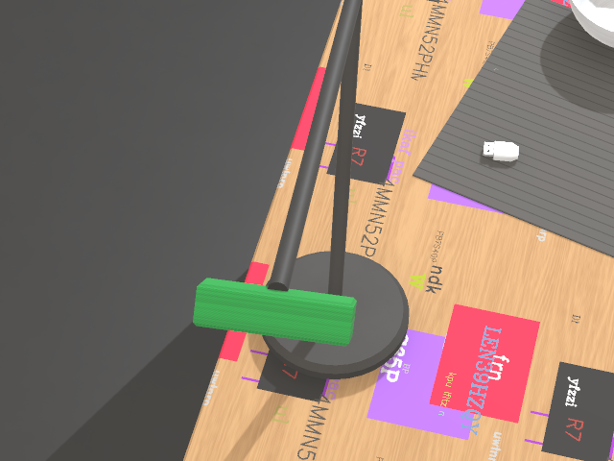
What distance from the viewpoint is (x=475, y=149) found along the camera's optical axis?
65.52 inches

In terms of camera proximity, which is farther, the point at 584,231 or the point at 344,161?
the point at 584,231

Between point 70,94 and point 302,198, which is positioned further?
point 70,94

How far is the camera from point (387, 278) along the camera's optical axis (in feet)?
5.10

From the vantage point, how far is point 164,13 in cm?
269.5

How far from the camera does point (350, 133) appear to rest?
141.2 centimetres

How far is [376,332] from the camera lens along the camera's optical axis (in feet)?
4.99

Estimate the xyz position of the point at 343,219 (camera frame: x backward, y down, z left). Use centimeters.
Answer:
(-146.9, -0.9, -2.9)

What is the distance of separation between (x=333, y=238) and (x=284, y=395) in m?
0.13

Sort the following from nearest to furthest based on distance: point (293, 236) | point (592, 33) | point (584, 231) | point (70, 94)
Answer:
point (293, 236), point (584, 231), point (592, 33), point (70, 94)

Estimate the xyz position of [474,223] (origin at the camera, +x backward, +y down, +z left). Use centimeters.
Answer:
(-161.4, -0.6, -14.5)

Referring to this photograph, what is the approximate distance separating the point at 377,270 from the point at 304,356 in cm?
10.6

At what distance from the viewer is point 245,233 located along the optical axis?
2449mm

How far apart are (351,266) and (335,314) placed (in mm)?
507

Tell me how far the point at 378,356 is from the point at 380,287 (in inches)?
2.67

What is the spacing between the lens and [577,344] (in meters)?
1.54

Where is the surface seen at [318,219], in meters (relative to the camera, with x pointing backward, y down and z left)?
(-1.615, -0.010, -0.010)

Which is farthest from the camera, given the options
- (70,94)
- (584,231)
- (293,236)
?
(70,94)

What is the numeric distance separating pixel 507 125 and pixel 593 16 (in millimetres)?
160

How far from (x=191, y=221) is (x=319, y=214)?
85.8 centimetres

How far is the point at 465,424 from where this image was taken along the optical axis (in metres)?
1.49

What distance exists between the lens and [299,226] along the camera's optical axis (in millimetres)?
1110

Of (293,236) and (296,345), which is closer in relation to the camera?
(293,236)
